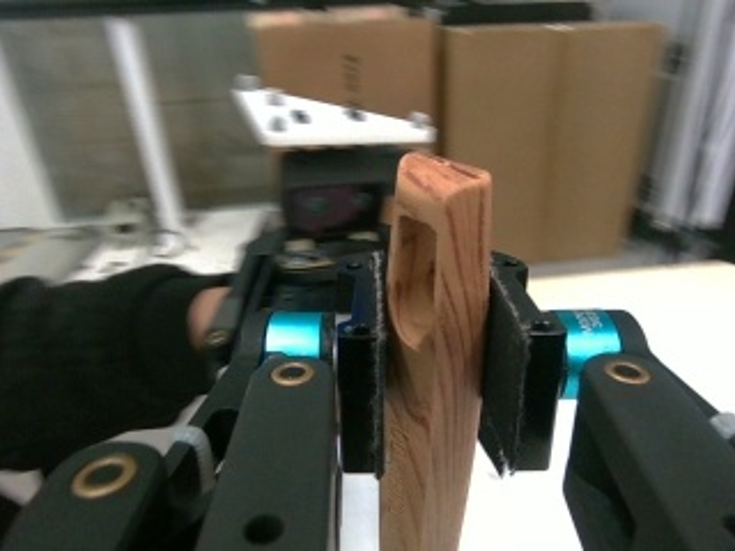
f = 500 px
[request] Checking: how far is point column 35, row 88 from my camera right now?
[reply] 2.350 m
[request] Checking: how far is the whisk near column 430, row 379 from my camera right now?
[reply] 0.090 m
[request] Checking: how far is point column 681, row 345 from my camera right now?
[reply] 0.504 m
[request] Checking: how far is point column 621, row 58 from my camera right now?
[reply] 1.669 m
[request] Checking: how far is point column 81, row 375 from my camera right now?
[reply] 0.292 m
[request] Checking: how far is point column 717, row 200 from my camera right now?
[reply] 1.261 m
